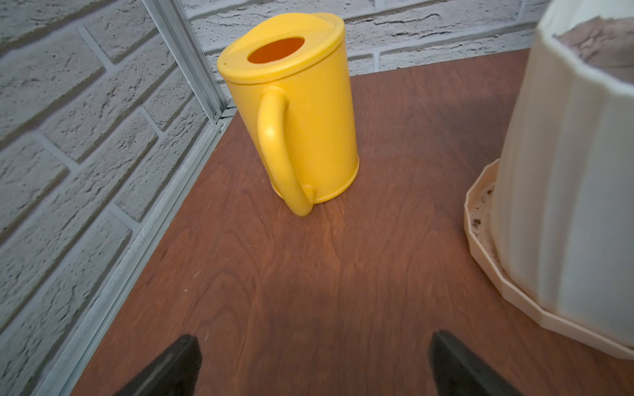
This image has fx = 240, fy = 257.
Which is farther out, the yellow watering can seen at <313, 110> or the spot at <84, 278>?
the spot at <84, 278>
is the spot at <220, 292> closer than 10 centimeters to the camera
no
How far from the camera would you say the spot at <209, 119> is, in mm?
~448 millimeters
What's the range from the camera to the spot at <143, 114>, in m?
~0.335 meters
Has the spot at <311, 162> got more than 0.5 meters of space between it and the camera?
no
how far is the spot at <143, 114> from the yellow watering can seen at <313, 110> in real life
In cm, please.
~28.9 centimeters
